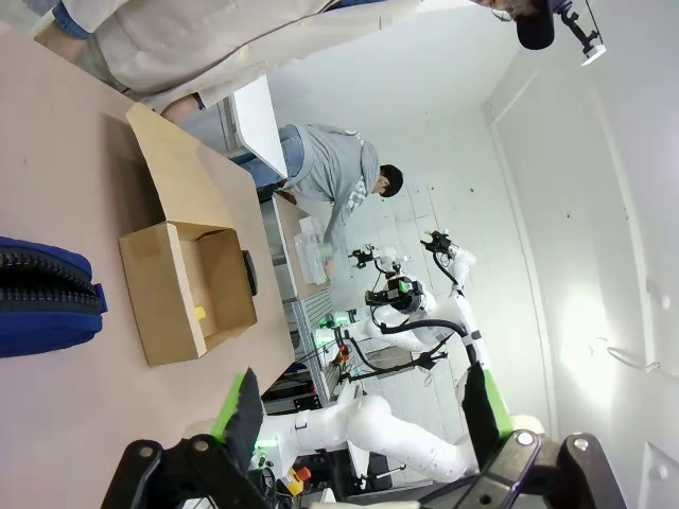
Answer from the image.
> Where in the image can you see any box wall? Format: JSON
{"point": [160, 292]}
